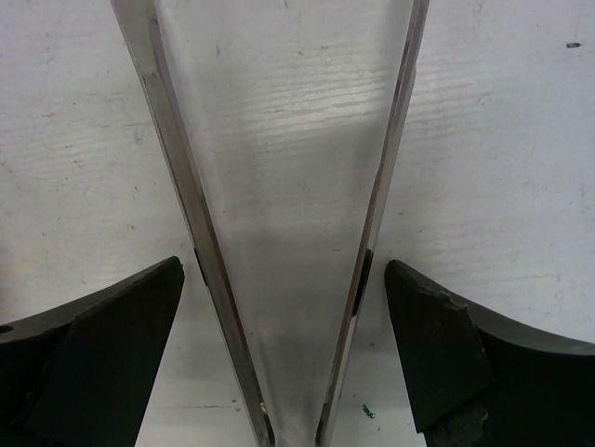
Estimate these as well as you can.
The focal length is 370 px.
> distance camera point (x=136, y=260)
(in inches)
Its depth is about 6.4 inches.
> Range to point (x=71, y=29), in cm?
Close to 14.3 centimeters.
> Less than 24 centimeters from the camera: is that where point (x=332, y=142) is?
yes
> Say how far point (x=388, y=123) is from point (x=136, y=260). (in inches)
I'd say 4.8 inches.
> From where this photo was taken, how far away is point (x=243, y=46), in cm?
Maybe 13.7 centimeters.
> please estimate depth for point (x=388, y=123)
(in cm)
Maybe 13.8 centimeters.
